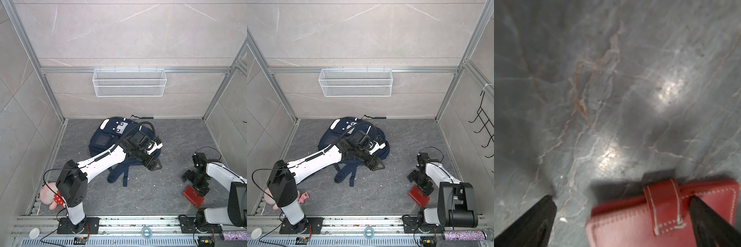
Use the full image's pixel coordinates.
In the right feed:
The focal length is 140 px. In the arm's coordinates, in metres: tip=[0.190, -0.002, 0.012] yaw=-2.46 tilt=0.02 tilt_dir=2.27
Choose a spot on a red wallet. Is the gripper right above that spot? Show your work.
Red wallet: pixel (647, 218)
Spot straight below the gripper: (621, 202)
Gap right in the image ≈ 0.017 m
Gap up in the image ≈ -0.010 m
Image right, in the arm's axes = (cos(yaw), sin(yaw)) = (cos(-2.46), sin(-2.46)) = (-0.777, -0.630)
Image up, in the arm's axes = (-sin(yaw), cos(yaw)) = (0.630, -0.777)
Move = gap right × image right + gap up × image up = 0.017 × (-0.777, -0.630) + (-0.010) × (0.630, -0.777) = (-0.020, -0.003) m
New position = tip + move = (0.190, -0.002) + (-0.020, -0.003) = (0.170, -0.005) m
Distance to move = √((-0.020)² + (-0.003)²) = 0.02022 m
Lined up (within 0.02 m)? 0.02022 ≥ 0.02, so no
